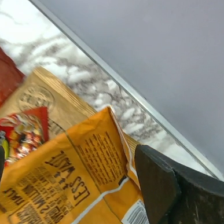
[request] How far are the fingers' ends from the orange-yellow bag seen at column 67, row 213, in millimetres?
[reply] 90
